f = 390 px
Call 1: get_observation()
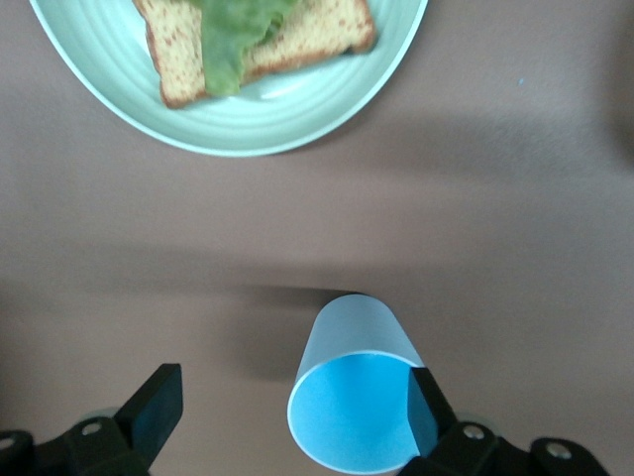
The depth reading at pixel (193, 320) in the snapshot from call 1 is 26.9 cm.
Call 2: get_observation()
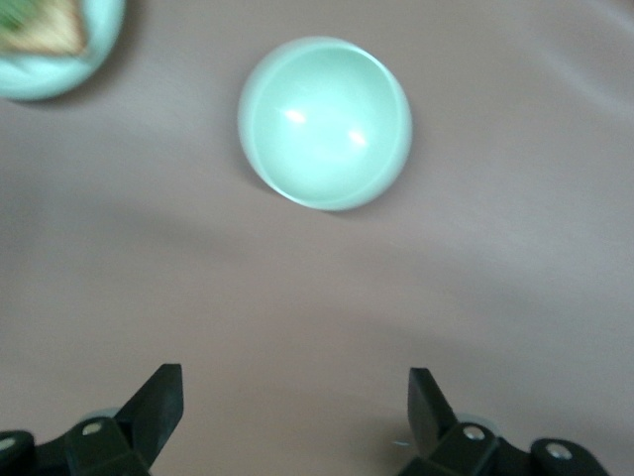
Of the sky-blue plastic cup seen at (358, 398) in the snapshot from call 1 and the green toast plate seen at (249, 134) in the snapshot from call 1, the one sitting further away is the sky-blue plastic cup.
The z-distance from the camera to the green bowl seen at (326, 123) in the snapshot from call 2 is 36.0 cm.
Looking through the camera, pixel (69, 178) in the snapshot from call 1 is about 23.9 cm away.
